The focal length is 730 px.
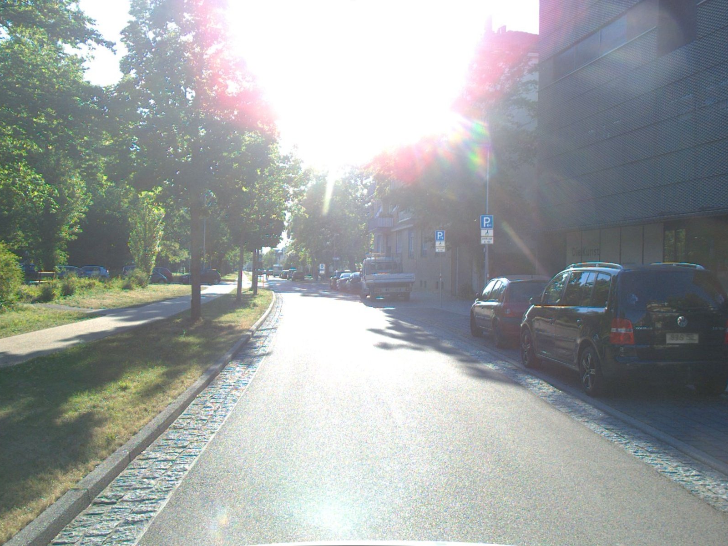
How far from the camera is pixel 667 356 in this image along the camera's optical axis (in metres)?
8.44

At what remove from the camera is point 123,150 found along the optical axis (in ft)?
55.6

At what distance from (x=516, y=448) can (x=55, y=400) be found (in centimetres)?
547

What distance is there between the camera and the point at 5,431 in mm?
7254

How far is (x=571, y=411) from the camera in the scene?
9139mm

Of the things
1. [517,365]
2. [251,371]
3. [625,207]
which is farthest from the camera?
[625,207]

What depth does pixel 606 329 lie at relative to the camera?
9.08 metres

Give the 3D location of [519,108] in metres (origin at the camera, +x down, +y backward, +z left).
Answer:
(-9.37, -44.02, -9.29)

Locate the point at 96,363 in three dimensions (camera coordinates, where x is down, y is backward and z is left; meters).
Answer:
(1.43, -12.07, 4.43)

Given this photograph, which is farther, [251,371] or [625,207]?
[625,207]

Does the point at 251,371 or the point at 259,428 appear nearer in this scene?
the point at 259,428

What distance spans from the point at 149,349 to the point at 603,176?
71.2ft

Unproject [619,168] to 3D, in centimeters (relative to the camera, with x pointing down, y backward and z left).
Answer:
(-388, -2885, -998)

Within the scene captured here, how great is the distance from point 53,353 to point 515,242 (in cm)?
3427

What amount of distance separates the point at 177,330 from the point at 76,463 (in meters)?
11.5

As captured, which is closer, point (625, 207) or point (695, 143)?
point (695, 143)

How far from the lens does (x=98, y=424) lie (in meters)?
7.70

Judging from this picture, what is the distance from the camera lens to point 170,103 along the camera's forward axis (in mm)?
16216

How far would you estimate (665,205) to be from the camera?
85.3 feet

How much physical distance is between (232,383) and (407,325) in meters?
10.8

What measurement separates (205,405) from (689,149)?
68.5 ft

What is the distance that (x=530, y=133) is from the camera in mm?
41205

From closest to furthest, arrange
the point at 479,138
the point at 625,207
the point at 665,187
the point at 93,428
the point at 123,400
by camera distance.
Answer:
the point at 93,428 < the point at 123,400 < the point at 665,187 < the point at 625,207 < the point at 479,138
